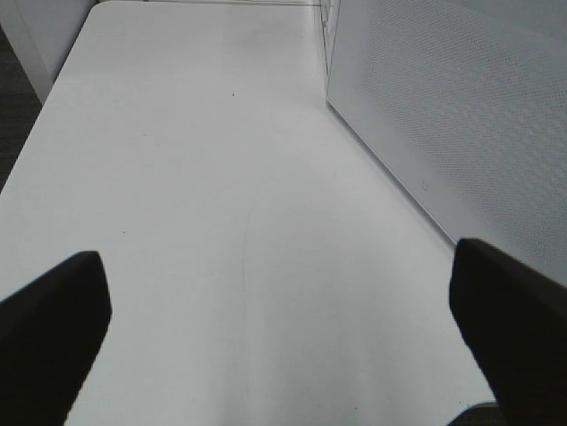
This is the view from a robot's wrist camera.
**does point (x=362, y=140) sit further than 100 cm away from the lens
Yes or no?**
No.

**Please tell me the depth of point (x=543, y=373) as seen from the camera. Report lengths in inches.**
~3.5 in.

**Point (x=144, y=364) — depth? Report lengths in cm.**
~35.3 cm.

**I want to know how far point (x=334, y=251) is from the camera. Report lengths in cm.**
~42.1 cm.

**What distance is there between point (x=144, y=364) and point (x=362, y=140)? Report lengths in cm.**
~32.0 cm.

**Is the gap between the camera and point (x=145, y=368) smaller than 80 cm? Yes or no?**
Yes.

